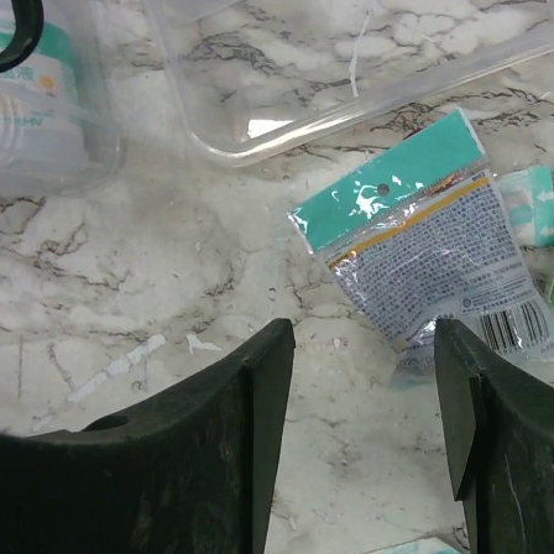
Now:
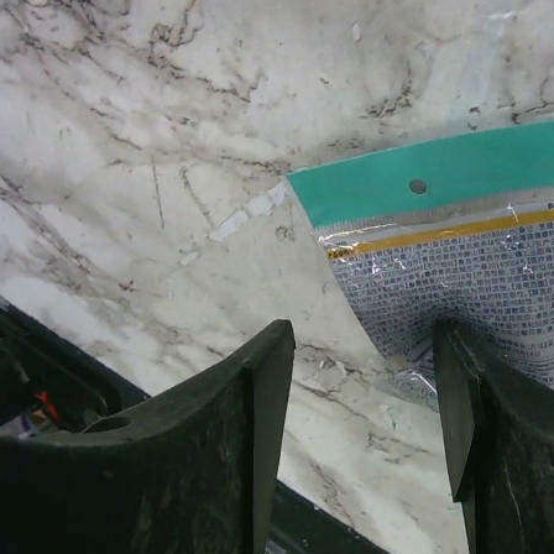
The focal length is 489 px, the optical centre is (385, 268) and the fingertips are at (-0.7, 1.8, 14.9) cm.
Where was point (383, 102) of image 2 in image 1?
[216, 287]
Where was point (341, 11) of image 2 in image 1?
[188, 235]
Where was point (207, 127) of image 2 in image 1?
[79, 310]
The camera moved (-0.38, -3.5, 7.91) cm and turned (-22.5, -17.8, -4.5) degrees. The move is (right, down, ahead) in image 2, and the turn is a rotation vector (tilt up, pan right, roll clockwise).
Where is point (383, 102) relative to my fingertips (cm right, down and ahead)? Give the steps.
In image 1: (216, 287)
Lens distortion: small
With the camera's turn undone = (216, 287) rotated by (22.5, 17.8, 4.5) degrees = (377, 83)
Disparity in y = 83 - 102 = -19 px
Pixels from centre = 83 - 268 = -185 px
Depth = (focal length * move down - pixels from centre * move ahead) / disparity = (489 * (-3.5) - (-185) * 7.91) / (-19) = (-1711.5 - (-1463.35)) / (-19) = -248.15 / (-19) = 13.1 cm
Right of the camera = (x - centre x) * depth / focal length = (383 - 385) * 13.1 / 489 = -0.1 cm
Down from the camera = (y - centre y) * depth / focal length = (102 - 268) * 13.1 / 489 = -4.4 cm
From the fingertips = (right, down, depth) - fingertips = (-0.1, -4.4, 13.1) - (-0.7, 1.8, 14.9) = (0.6, -6.2, -1.8) cm
If I closed now, would that point be between the fingertips? no
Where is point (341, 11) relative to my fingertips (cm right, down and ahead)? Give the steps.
In image 1: (188, 235)
Lens distortion: small, but the point shifts too little to triangulate reliably
Depth by eye: about 13.2 cm
Right of the camera = (x - centre x) * depth / focal length = (341 - 385) * 13.2 / 489 = -1.2 cm
Down from the camera = (y - centre y) * depth / focal length = (11 - 268) * 13.2 / 489 = -6.9 cm
From the fingertips = (right, down, depth) - fingertips = (-1.2, -6.9, 13.2) - (-0.7, 1.8, 14.9) = (-0.5, -8.7, -1.7) cm
If I closed now, would that point be between the fingertips? no
